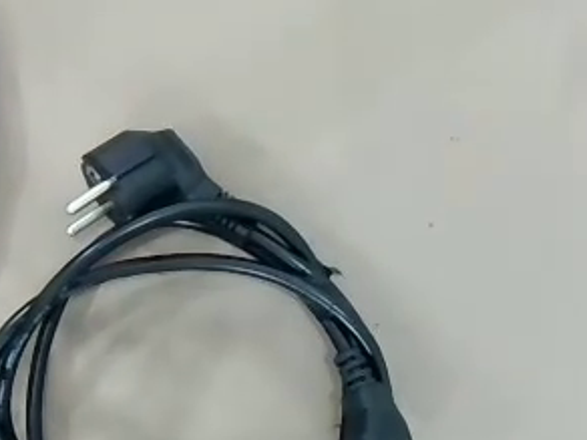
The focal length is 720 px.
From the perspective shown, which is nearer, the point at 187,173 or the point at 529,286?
the point at 187,173

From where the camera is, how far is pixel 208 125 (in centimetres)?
29.5

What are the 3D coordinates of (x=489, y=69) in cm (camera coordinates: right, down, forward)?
(8.3, -6.6, 30.0)

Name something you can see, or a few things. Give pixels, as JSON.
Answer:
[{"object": "coiled power cord", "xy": [346, 362]}]

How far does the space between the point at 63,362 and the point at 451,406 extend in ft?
0.532

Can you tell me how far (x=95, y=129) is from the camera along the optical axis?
0.294 m

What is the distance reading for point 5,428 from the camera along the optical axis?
0.263m

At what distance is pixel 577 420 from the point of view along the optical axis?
11.34 inches

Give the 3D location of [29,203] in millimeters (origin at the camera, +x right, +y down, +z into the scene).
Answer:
(-110, -9, 290)

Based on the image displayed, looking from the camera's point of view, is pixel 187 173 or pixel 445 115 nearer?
pixel 187 173

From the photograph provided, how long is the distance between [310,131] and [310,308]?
73 mm

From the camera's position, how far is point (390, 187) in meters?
0.295

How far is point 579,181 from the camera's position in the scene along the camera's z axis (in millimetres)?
297

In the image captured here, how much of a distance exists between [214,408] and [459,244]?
12.1 centimetres

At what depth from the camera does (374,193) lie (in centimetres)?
29.4

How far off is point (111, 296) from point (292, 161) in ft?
0.300

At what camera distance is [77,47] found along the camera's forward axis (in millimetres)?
297
